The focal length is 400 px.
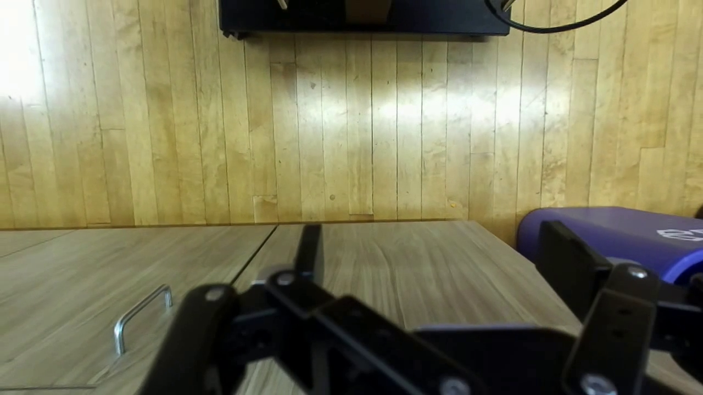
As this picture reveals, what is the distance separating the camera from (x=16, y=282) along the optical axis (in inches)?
21.68

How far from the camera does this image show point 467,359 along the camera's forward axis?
8.8cm

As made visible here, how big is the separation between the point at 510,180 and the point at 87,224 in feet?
3.306

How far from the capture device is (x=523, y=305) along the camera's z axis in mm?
461

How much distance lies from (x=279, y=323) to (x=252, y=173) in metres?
0.855

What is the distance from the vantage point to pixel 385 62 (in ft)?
3.022

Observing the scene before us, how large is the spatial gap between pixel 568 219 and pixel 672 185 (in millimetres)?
357

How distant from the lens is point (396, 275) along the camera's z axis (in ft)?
1.843

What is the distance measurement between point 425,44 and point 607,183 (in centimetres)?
55.0

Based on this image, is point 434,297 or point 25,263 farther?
point 25,263

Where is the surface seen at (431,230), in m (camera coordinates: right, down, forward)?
(0.157, 0.067, 0.818)

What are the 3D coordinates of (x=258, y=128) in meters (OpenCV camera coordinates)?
(-0.219, -0.159, 0.927)

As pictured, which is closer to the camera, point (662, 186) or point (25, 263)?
point (25, 263)

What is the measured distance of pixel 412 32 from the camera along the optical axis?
82.6 centimetres

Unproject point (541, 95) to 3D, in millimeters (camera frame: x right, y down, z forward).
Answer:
(437, -239, 940)

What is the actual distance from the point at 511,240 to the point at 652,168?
371mm

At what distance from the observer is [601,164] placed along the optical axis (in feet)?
3.161

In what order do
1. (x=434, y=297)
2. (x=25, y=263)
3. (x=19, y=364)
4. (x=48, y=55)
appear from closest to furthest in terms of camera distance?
(x=19, y=364)
(x=434, y=297)
(x=25, y=263)
(x=48, y=55)

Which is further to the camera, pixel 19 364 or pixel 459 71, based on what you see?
pixel 459 71

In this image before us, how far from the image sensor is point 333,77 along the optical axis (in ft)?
3.019

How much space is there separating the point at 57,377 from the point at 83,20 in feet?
2.797

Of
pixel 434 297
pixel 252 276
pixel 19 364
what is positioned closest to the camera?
pixel 19 364

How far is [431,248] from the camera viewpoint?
69.3 centimetres
